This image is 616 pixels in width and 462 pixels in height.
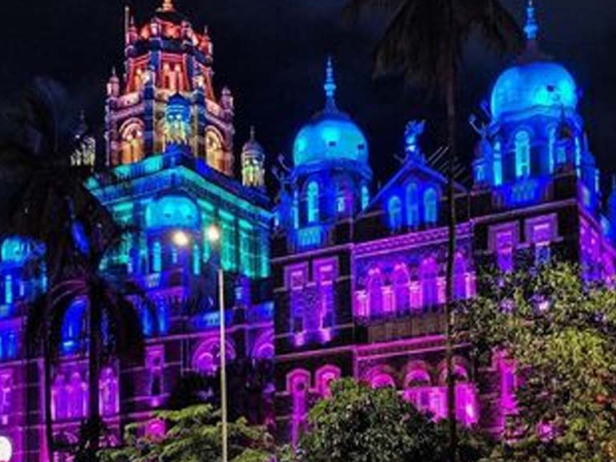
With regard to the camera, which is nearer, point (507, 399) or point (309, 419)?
point (309, 419)

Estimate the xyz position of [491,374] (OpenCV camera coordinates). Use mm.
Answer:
(7557, 5902, 53899)

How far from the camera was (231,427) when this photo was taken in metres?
38.1

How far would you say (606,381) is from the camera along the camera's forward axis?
32.9 meters

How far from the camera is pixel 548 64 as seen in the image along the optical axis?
188 ft

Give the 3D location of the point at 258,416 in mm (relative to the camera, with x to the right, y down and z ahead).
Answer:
(-2435, 9079, 64051)

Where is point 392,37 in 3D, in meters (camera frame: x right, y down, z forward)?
(2.25, -5.14, 34.79)

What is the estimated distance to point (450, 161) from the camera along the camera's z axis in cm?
3425

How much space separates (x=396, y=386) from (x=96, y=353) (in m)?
15.2

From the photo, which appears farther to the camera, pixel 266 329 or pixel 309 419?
pixel 266 329

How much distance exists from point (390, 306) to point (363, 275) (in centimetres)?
196

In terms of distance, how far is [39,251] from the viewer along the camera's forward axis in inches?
2266

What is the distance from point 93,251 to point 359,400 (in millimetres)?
15856

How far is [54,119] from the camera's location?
156ft

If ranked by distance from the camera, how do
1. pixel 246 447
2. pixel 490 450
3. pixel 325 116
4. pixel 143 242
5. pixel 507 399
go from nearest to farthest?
1. pixel 490 450
2. pixel 246 447
3. pixel 507 399
4. pixel 325 116
5. pixel 143 242

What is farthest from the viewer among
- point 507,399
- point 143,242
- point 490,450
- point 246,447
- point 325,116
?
point 143,242

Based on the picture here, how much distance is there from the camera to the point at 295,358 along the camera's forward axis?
59493 millimetres

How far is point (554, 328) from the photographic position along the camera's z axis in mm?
33934

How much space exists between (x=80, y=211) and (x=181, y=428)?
11.6 metres

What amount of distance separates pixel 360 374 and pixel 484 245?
8114mm

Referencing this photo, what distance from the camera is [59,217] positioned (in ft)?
151

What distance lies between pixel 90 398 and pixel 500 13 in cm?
2021
